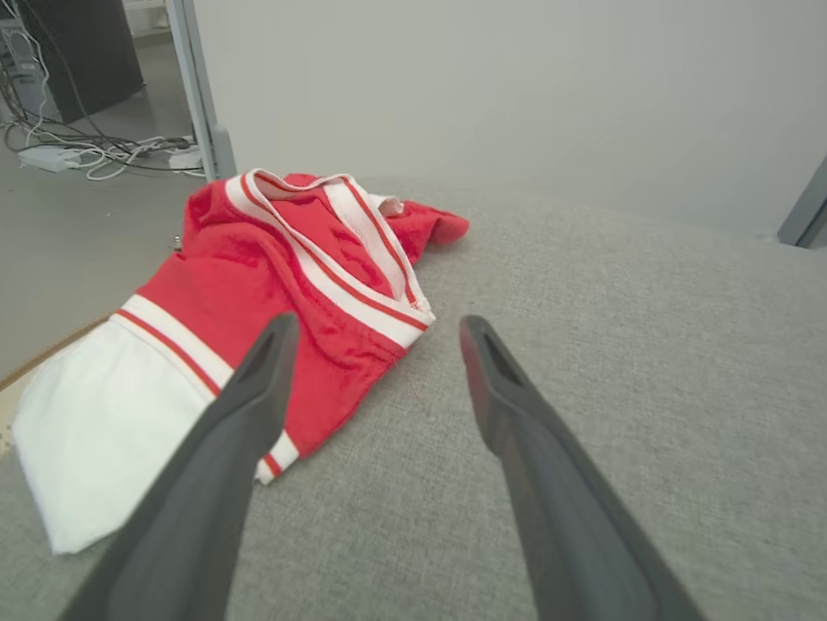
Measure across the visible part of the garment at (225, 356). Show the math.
Physical size ≈ 21.2 cm
Endpoints: (53, 550), (371, 193)
Size in the image = sqrt((371 - 53)^2 + (550 - 193)^2) = 478 px
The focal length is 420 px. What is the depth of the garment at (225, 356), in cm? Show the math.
Distance = focal length * physical size / size in the image = 420 * 21.2 / 478 = 18.6 cm
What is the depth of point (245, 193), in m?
0.224
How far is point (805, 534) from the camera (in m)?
0.142
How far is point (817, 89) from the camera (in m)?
0.457
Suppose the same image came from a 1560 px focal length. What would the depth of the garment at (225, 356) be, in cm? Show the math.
Distance = focal length * physical size / size in the image = 1560 * 21.2 / 478 = 69.2 cm
